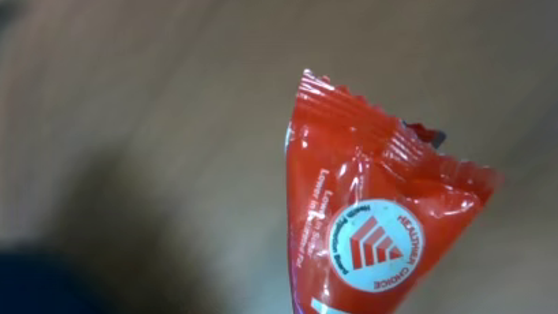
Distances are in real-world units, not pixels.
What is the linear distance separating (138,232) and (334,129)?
17.5 cm

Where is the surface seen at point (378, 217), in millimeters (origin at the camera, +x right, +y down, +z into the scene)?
(15, 9, 66)

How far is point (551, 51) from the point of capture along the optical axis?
142mm

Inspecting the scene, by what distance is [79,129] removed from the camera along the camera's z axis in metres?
0.24

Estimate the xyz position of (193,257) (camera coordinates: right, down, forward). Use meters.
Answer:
(-0.039, 0.047, 0.209)

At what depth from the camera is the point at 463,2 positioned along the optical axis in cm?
15.6

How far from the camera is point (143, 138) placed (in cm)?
22.4

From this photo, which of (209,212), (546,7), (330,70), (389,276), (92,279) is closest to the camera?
(389,276)

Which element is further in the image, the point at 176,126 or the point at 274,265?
the point at 176,126

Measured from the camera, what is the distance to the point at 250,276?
194mm

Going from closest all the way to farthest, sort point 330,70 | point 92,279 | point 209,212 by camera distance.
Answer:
point 330,70 < point 209,212 < point 92,279

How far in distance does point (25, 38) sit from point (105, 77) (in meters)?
0.06

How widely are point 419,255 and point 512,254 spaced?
0.10 metres

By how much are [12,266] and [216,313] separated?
94mm

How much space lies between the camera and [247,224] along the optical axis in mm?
195

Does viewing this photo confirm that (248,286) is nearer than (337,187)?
No

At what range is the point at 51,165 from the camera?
25.4 cm

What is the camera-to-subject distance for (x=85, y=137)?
0.24 metres

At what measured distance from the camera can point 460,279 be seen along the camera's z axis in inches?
6.01

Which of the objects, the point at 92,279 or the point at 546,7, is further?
the point at 92,279

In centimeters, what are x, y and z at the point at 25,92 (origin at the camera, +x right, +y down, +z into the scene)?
(-14.0, -3.5, 26.3)

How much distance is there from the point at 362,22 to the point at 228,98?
0.219 ft

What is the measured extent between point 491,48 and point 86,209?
0.21 meters
